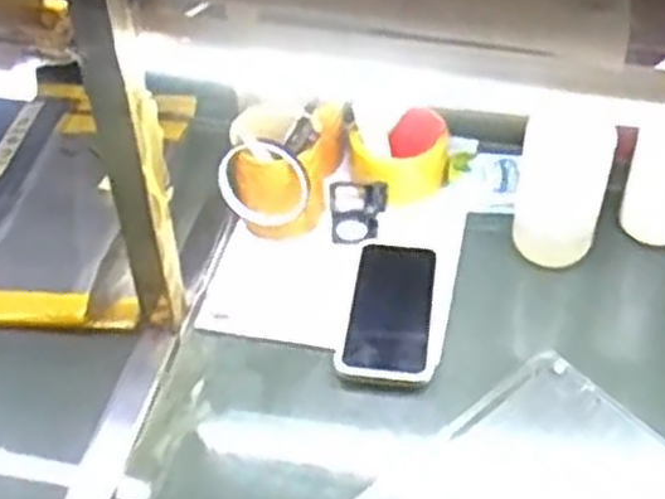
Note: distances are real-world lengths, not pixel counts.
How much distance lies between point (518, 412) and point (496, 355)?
0.117 meters

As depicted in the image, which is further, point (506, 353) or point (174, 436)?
point (506, 353)

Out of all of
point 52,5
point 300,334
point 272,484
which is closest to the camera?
point 52,5

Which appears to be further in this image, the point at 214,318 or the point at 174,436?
the point at 214,318

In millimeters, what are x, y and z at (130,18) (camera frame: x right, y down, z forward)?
(-136, -155, 650)

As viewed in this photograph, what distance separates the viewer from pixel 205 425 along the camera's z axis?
79.0 centimetres

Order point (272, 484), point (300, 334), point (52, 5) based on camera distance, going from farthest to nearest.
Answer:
point (300, 334) > point (272, 484) > point (52, 5)

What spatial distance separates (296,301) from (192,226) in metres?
0.147

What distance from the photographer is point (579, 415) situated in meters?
0.777

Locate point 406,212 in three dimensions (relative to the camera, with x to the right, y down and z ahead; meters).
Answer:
(0.072, -0.036, 0.944)

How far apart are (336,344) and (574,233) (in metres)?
0.234

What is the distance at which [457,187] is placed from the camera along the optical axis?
953 mm

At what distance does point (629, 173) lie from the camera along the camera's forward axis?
2.904 ft

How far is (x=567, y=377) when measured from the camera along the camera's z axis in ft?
2.629

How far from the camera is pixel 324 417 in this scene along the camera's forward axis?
802 millimetres

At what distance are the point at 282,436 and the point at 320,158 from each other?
0.268 metres

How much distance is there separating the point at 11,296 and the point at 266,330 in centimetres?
21.8

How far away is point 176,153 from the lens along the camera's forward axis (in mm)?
980

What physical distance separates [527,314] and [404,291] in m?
0.150

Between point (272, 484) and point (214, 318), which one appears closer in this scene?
point (272, 484)

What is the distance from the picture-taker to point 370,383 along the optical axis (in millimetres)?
807

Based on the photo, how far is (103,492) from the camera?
74.1 cm

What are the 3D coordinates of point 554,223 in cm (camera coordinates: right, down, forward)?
(19.8, -2.3, 86.0)
